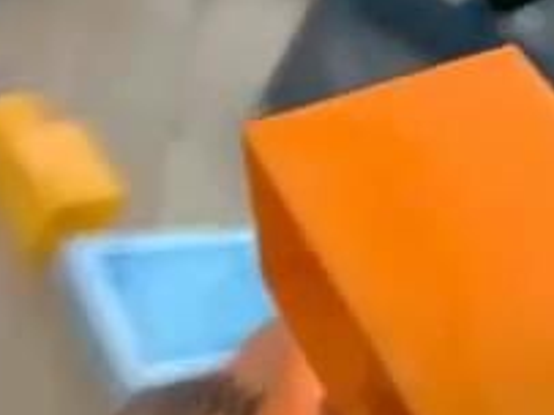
(1) which is deeper the spot at pixel (x=478, y=28) or the spot at pixel (x=277, y=200)
Solution: the spot at pixel (x=478, y=28)
(2) Between the spot at pixel (x=478, y=28) and the spot at pixel (x=500, y=165), how far is it in mm?
Solution: roughly 497 mm
(3) Find out if the spot at pixel (x=500, y=165) is farther than 72 mm from the camera
True or false?
Solution: true
(4) which one is more distant the spot at pixel (x=137, y=339) or the spot at pixel (x=429, y=359)
Solution: the spot at pixel (x=137, y=339)
(5) What distance separates the spot at pixel (x=481, y=167) from the camera in mm?
Solution: roughly 101 mm
